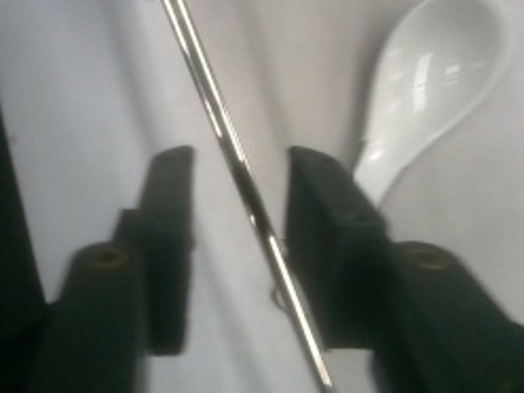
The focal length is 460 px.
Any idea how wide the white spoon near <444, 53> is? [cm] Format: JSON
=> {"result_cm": 3.9}
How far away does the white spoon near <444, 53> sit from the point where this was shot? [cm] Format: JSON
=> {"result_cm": 17.1}
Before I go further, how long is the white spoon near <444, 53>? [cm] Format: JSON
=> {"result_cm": 6.7}
